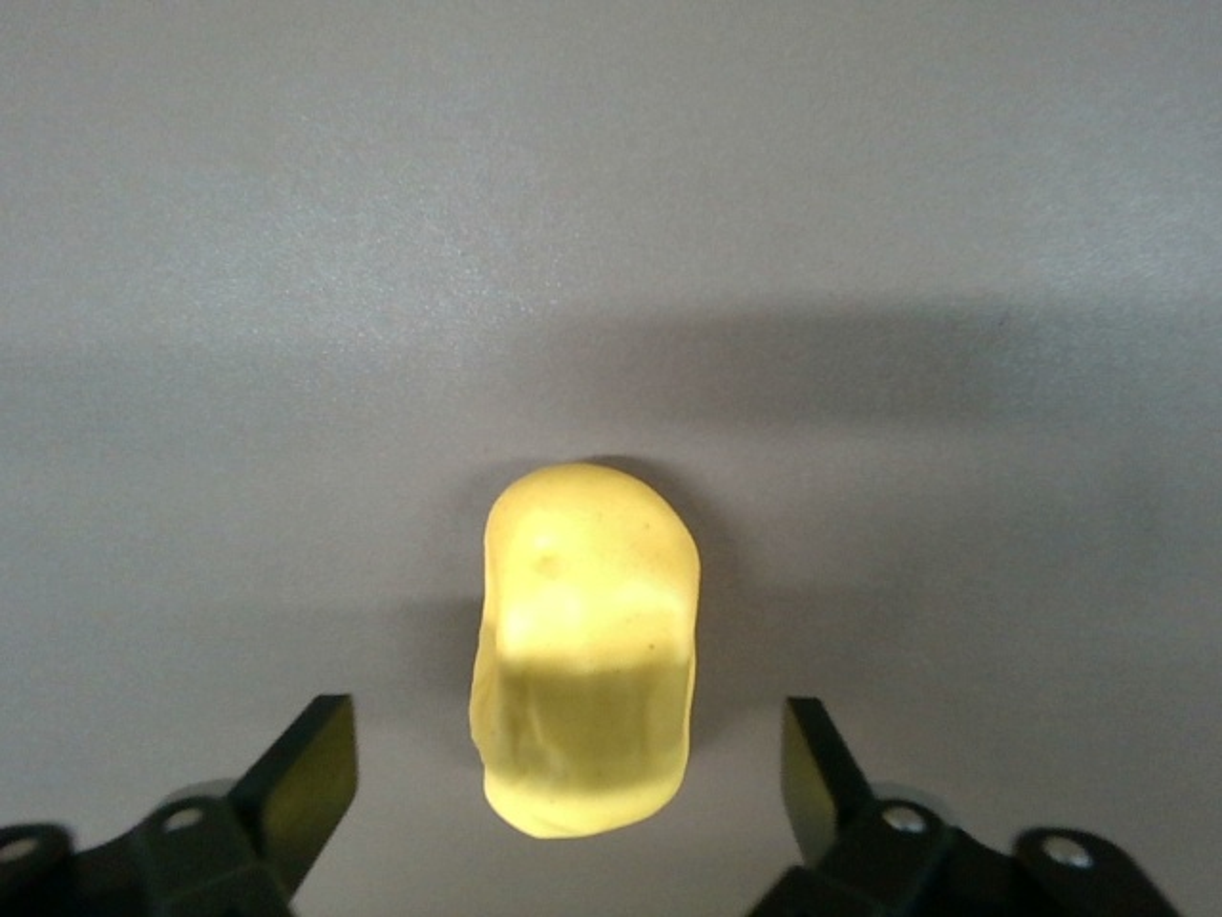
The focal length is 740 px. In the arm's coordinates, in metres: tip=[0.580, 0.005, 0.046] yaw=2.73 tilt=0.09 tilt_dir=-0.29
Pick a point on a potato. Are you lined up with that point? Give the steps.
Potato: pixel (585, 648)
Where the gripper would land: (571, 744)
Error right in the image ~ 0.003 m
Error up in the image ~ 0.022 m
Image right, in the arm's axes = (cos(yaw), sin(yaw)) = (cos(2.73), sin(2.73)) = (-0.916, 0.400)
Image up, in the arm's axes = (-sin(yaw), cos(yaw)) = (-0.400, -0.916)
Move = error right * image right + error up * image up = 0.003 * (-0.916, 0.400) + 0.022 * (-0.400, -0.916) = (-0.012, -0.019) m
New position = tip + move = (0.580, 0.005) + (-0.012, -0.019) = (0.568, -0.014) m
Distance to move = sqrt((-0.012)**2 + (-0.019)**2) = 0.022 m
Lined up (within 0.02 m)? 0.022 >= 0.02, so no
